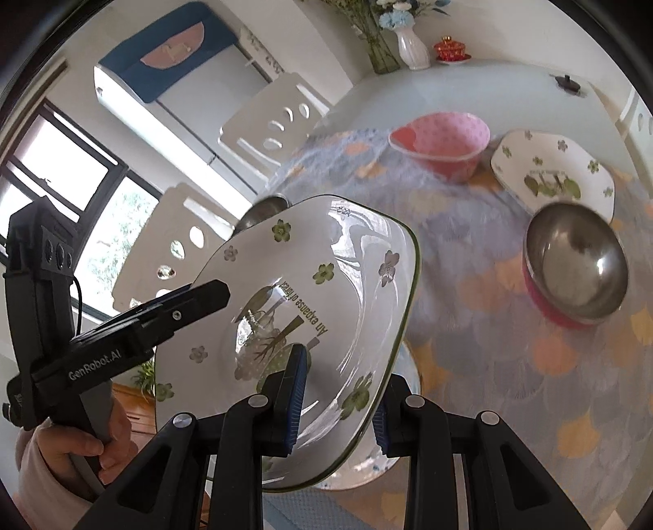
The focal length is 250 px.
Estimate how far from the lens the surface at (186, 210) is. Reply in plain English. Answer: The image puts the surface at (186, 210) at a depth of 53.7 centimetres.
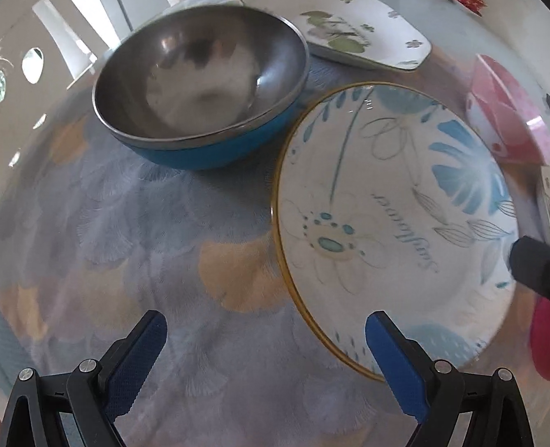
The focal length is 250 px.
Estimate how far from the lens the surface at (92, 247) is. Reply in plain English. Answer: The image puts the surface at (92, 247) at a depth of 13.6 centimetres.
